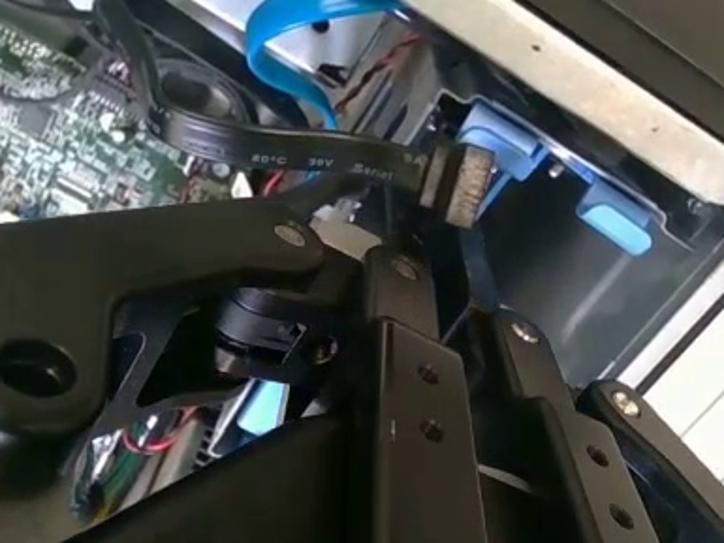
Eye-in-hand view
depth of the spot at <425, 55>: 7 inches
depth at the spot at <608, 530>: 3 inches
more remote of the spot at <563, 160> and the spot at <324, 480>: the spot at <563, 160>
